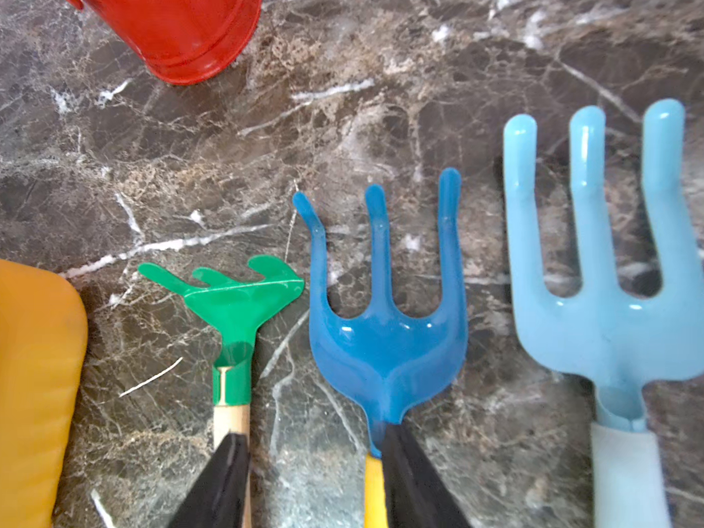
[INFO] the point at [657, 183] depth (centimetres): 15.8
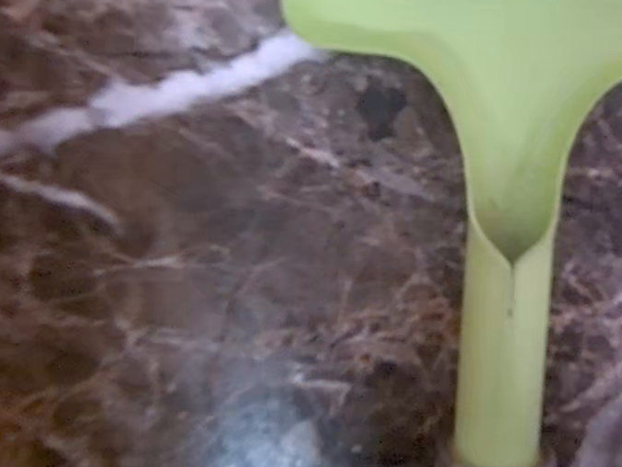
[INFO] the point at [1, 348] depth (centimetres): 12.0
